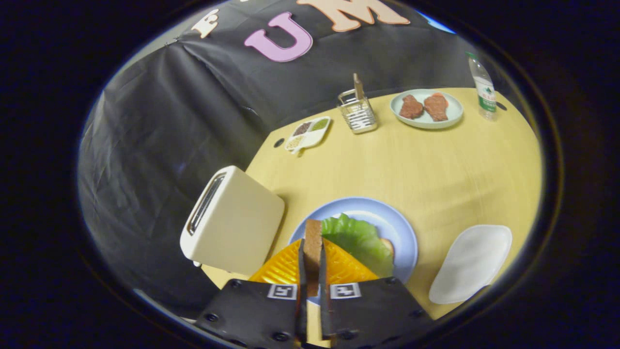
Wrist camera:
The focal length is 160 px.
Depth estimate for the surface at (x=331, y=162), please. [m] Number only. 0.382
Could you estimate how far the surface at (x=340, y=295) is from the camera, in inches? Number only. 2.3
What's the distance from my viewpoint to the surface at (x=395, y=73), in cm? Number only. 42.7
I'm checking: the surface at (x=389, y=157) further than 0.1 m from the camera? yes
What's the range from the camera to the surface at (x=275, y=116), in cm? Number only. 83.3
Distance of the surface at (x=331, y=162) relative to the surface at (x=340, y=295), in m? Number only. 0.346
